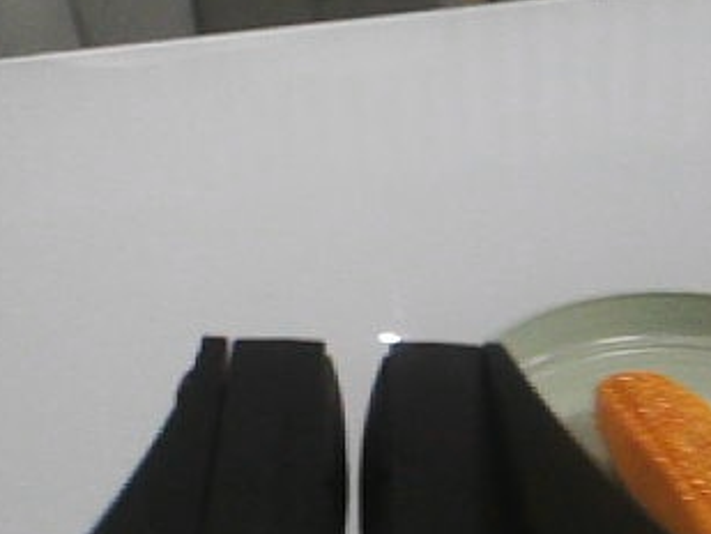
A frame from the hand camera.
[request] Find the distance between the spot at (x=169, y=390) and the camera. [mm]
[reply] About 503 mm.
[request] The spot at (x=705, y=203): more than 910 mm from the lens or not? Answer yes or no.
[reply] No.
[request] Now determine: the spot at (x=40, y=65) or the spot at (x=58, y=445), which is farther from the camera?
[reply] The spot at (x=40, y=65).
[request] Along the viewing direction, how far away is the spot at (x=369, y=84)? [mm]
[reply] About 779 mm.
